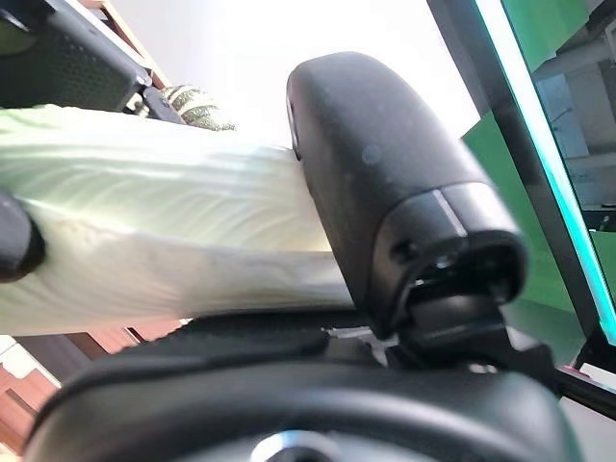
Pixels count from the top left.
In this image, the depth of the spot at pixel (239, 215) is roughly 9.1 cm.
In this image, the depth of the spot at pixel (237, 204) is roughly 9.1 cm.
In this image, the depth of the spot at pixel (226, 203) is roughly 9.1 cm.
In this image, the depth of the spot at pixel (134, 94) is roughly 15.8 cm.
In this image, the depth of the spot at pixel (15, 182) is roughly 9.2 cm.
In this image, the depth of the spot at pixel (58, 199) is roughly 9.2 cm.
